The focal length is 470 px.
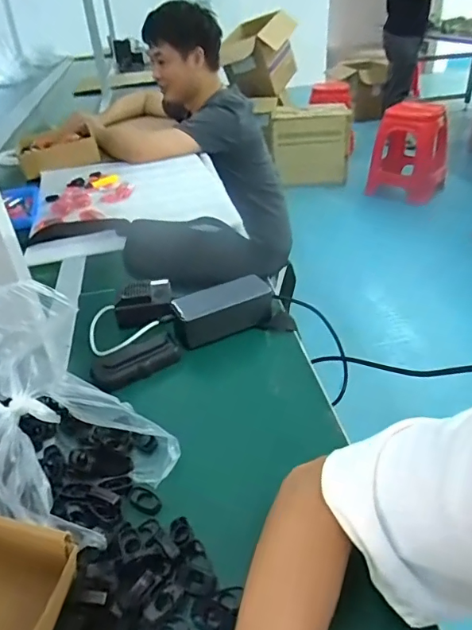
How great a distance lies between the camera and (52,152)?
4.279ft

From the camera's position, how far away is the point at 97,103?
237.0cm

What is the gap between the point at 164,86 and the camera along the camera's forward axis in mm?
1541

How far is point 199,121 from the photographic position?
145.0 centimetres

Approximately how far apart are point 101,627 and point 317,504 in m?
0.179

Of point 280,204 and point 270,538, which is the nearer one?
point 270,538

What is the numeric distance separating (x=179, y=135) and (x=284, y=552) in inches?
48.81

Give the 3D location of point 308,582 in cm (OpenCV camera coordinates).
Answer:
(4.7, 17.2, 30.2)

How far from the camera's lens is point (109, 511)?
40.2cm

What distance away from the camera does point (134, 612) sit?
0.345m

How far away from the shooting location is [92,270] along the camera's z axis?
0.838 metres

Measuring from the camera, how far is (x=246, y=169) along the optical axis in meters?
1.542

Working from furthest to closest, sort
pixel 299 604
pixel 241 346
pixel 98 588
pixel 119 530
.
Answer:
pixel 241 346 > pixel 119 530 > pixel 98 588 > pixel 299 604

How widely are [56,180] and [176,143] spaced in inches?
14.27

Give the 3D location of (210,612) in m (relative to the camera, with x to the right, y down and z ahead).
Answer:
(-0.018, 0.218, 0.343)

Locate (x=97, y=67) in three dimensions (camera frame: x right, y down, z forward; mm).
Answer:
(-683, -1220, 2307)

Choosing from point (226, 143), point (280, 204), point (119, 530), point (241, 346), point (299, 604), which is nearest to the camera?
point (299, 604)

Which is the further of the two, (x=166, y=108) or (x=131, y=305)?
(x=166, y=108)

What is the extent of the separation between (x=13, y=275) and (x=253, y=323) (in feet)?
0.986

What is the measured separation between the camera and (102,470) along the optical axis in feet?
1.481

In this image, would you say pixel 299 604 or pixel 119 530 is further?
pixel 119 530

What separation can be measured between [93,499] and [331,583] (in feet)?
0.698

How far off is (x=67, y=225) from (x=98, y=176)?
334 millimetres
